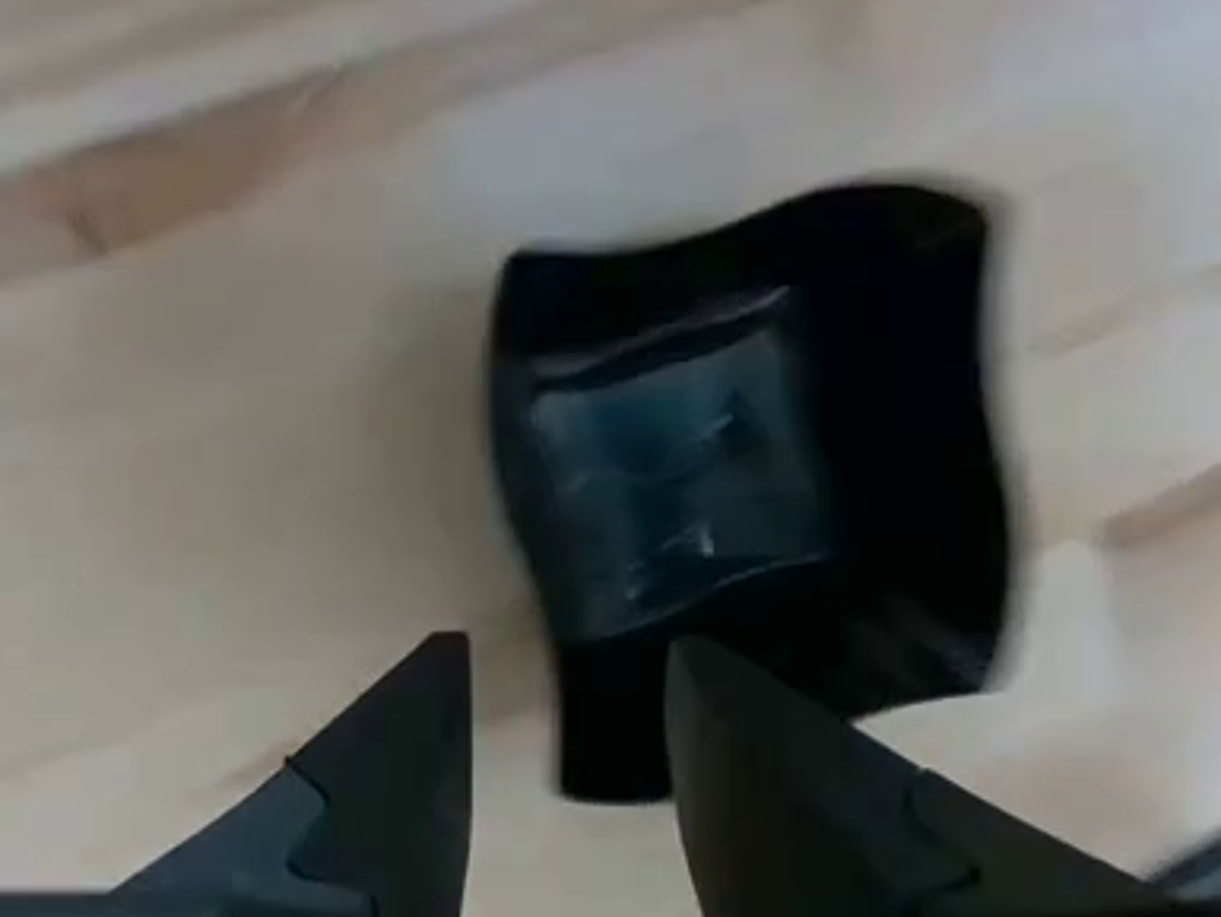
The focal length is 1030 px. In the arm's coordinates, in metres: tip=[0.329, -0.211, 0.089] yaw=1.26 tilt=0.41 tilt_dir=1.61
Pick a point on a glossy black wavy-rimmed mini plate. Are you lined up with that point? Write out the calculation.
Glossy black wavy-rimmed mini plate: at (750, 455)
Spot straight below the gripper: (388, 538)
Gap right in the image ≈ 0.058 m
Gap up in the image ≈ 0.013 m
Image right, in the arm's axes = (cos(yaw), sin(yaw)) = (cos(1.26), sin(1.26)) = (0.306, 0.952)
Image up, in the arm's axes = (-sin(yaw), cos(yaw)) = (-0.952, 0.306)
Move = gap right × image right + gap up × image up = 0.058 × (0.306, 0.952) + 0.013 × (-0.952, 0.306) = (0.005, 0.059) m
Target = tip + move = (0.329, -0.211) + (0.005, 0.059) = (0.334, -0.152) m
Length of the move = √(0.005² + 0.059²) = 0.059 m
Lined up (within 0.02 m)? 0.059 ≥ 0.02, so no
